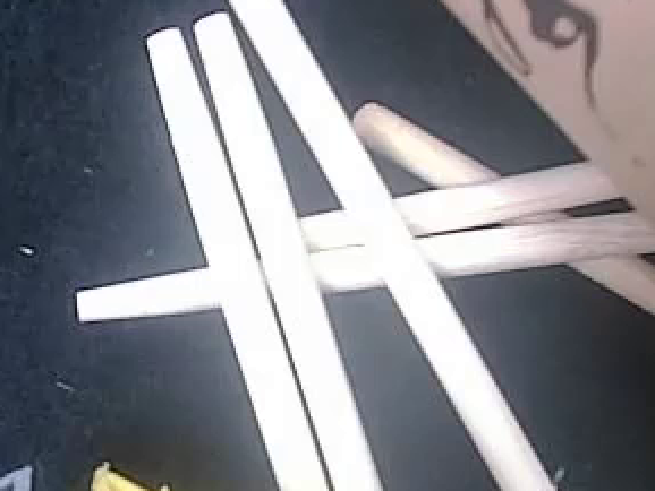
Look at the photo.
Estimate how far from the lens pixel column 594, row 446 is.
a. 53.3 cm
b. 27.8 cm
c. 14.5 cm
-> c
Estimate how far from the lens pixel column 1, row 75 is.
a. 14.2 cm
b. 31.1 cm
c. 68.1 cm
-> a
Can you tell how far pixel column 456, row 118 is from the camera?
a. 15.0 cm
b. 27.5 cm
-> a
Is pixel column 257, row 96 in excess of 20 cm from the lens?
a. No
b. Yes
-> a
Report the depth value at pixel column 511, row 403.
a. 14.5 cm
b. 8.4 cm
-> a
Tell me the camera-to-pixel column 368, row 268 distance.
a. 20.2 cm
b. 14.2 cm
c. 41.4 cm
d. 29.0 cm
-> b
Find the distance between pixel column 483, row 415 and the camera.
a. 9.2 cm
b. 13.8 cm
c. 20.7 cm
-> b
